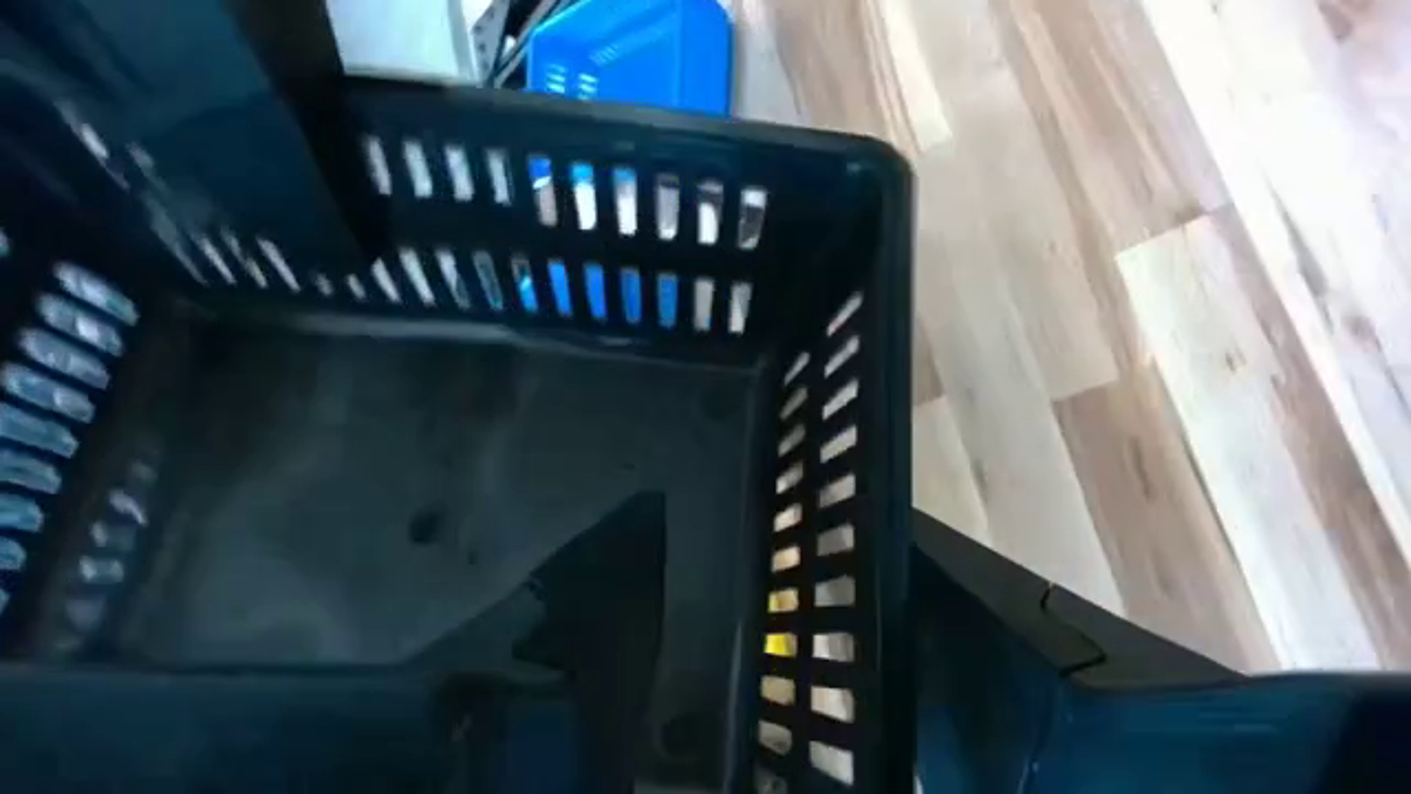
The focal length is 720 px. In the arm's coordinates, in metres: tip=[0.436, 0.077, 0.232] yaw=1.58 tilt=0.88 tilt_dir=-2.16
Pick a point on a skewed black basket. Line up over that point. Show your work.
Skewed black basket: at (605, 329)
Spot straight below the gripper: (1170, 492)
Gap right in the picture ~ -0.070 m
Gap up in the picture ~ 0.045 m
Picture right, in the arm's axes = (cos(yaw), sin(yaw)) = (cos(1.58), sin(1.58)) = (-0.009, 1.000)
Picture up, in the arm's axes = (-sin(yaw), cos(yaw)) = (-1.000, -0.009)
Move = gap right * picture right + gap up * picture up = -0.070 * (-0.009, 1.000) + 0.045 * (-1.000, -0.009) = (-0.044, -0.070) m
Goal = tip + move = (0.436, 0.077) + (-0.044, -0.070) = (0.392, 0.007) m
Length of the move = sqrt((-0.044)**2 + (-0.070)**2) = 0.083 m
Lined up before moving (within 0.02 m)? 0.083 >= 0.02, so no
